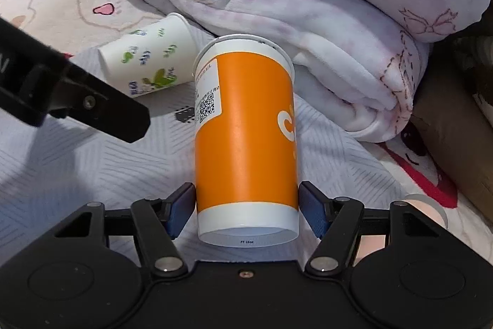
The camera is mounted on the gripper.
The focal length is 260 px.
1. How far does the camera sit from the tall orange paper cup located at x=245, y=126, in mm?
134 millimeters
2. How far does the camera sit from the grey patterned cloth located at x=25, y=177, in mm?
149 millimeters
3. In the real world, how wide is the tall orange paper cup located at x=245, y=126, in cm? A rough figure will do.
5 centimeters
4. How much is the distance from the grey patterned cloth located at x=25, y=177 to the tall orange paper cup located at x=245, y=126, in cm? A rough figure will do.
17 centimeters
